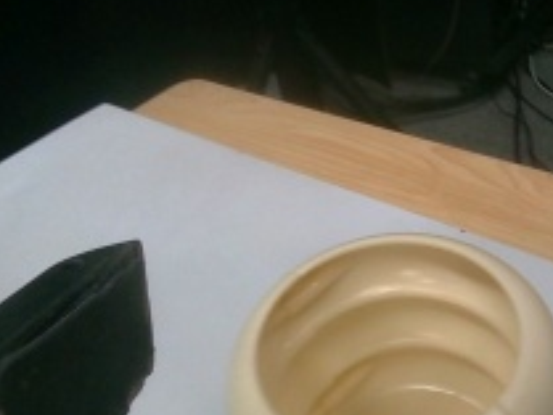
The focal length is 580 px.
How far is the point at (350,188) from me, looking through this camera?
0.421 meters

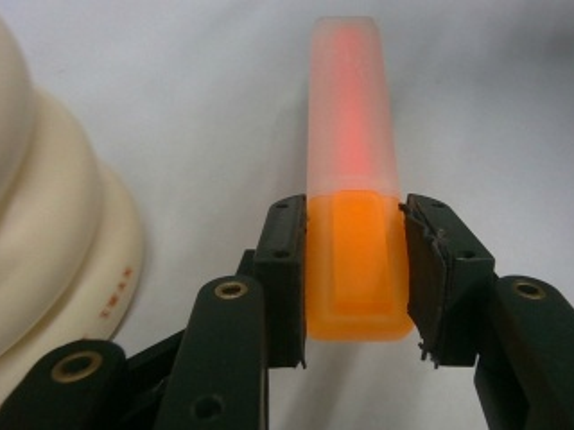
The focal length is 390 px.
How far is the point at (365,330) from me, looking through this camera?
0.078 meters

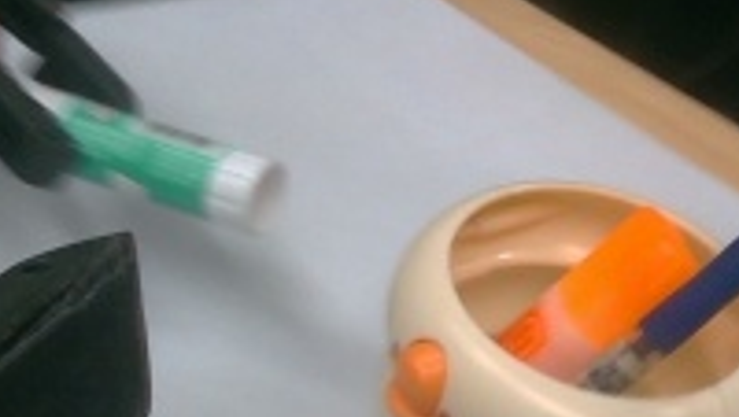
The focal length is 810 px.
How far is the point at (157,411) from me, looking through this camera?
0.278 meters

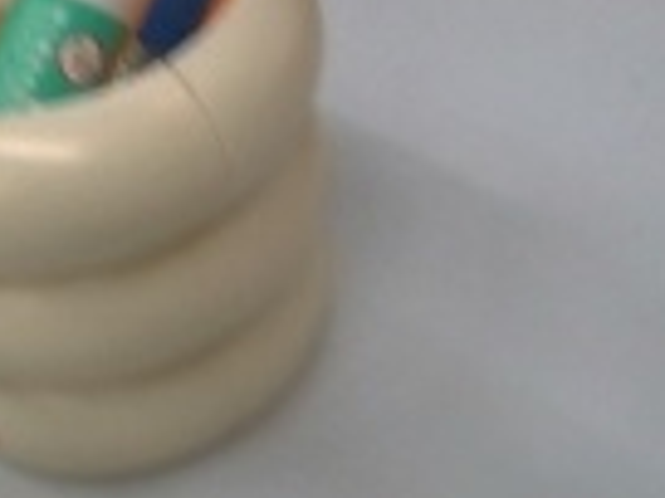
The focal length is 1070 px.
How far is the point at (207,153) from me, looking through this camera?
0.172 meters

